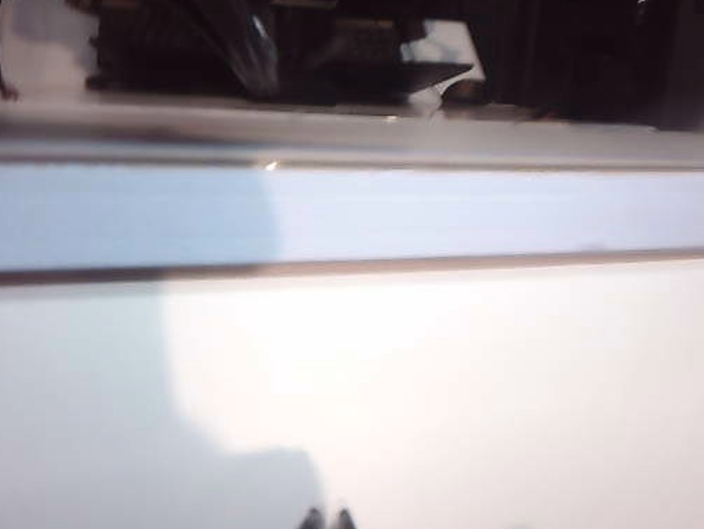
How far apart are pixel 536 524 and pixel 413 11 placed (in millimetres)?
111

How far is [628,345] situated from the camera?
147mm

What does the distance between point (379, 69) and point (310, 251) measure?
0.038 m

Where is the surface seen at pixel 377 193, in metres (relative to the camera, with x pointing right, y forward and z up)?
(0.005, 0.131, 0.015)

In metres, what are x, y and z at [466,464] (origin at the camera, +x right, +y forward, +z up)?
(0.025, 0.136, -0.044)

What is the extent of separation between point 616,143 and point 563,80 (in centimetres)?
2.2

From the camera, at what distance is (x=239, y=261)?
127mm

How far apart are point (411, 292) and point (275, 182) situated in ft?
0.123

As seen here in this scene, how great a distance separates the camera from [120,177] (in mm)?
120

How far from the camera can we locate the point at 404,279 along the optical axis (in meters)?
0.137

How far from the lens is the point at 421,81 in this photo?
0.406 feet

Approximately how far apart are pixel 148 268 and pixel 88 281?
0.011 metres

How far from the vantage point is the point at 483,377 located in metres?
0.139

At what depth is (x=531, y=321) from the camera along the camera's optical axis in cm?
14.2

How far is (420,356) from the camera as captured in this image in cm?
13.6

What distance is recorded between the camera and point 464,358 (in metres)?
0.138

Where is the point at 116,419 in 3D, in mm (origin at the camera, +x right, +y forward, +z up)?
(-45, 122, -29)
